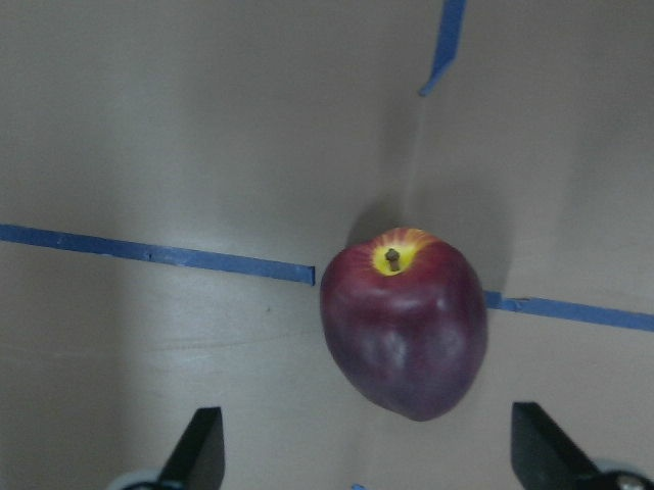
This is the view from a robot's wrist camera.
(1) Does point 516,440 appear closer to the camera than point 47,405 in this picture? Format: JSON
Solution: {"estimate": true}
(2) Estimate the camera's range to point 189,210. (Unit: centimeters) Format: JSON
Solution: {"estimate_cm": 24.8}
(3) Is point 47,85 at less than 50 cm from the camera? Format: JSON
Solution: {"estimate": true}
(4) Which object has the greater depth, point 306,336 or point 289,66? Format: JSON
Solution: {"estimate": "point 306,336"}
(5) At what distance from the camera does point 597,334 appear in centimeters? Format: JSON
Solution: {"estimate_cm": 25.6}
